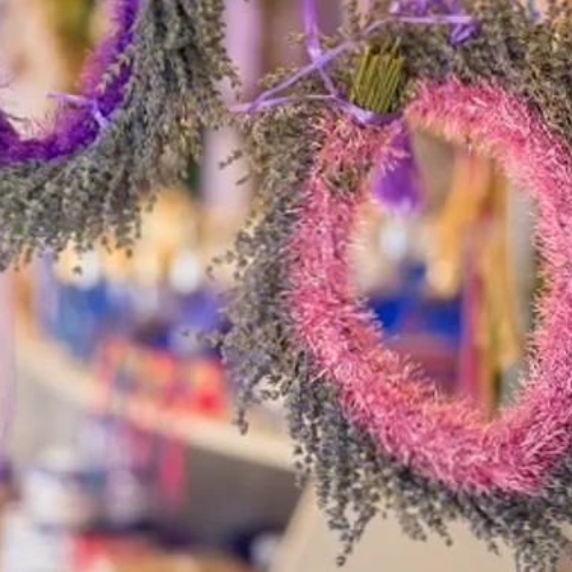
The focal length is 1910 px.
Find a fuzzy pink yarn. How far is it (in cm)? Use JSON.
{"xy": [386, 371], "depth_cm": 86.2}
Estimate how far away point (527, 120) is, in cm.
82.6
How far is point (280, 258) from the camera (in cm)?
84.1
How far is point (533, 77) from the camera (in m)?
0.823
